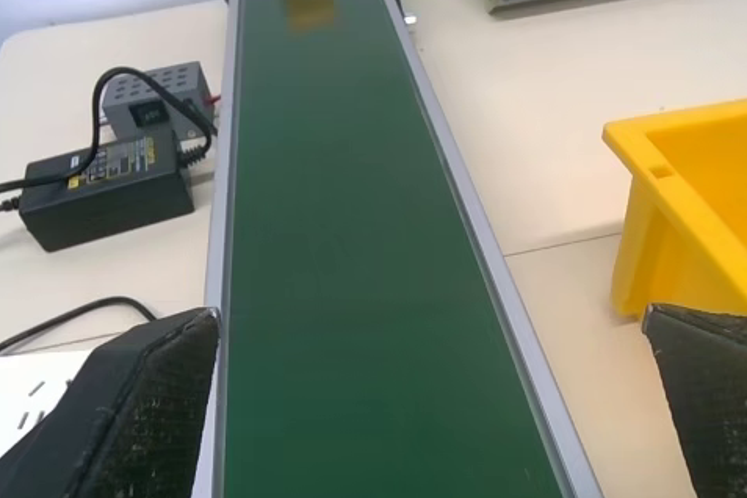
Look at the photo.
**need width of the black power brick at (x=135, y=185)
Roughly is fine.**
4 cm

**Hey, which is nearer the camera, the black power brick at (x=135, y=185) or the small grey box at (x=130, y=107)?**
the black power brick

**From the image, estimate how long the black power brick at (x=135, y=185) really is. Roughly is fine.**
9 cm

